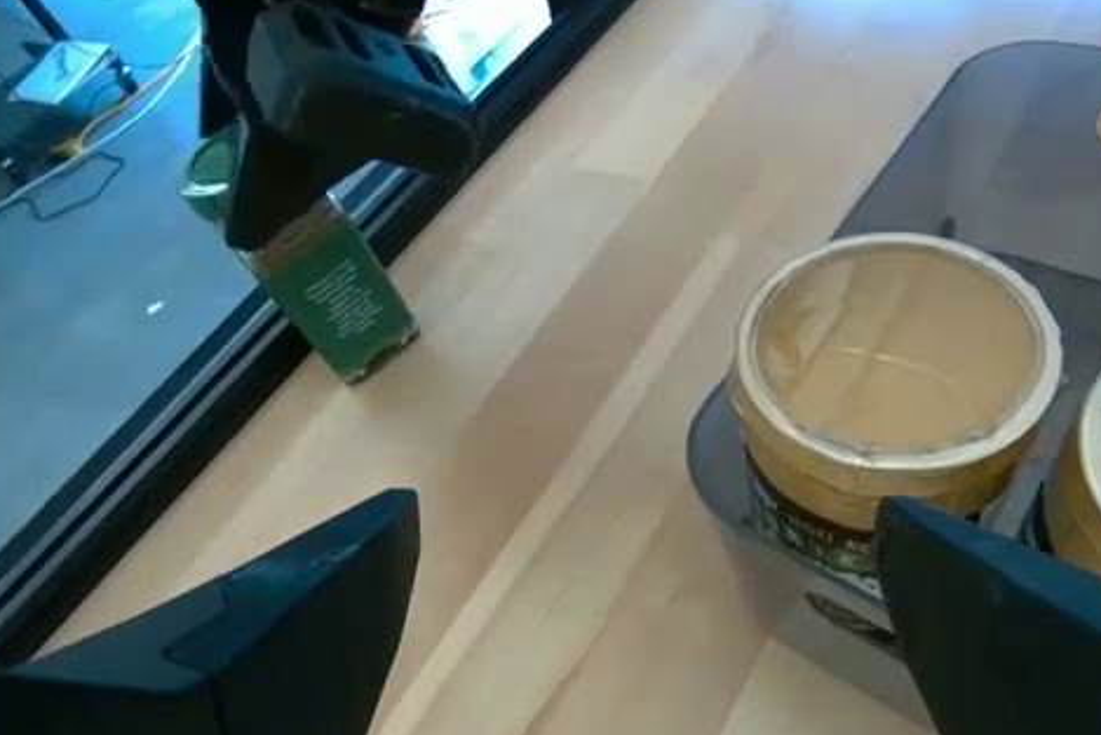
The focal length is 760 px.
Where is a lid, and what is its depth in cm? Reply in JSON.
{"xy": [895, 329], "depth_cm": 14.8}
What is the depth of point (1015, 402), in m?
0.133
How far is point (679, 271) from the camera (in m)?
0.329
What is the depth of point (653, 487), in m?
0.269
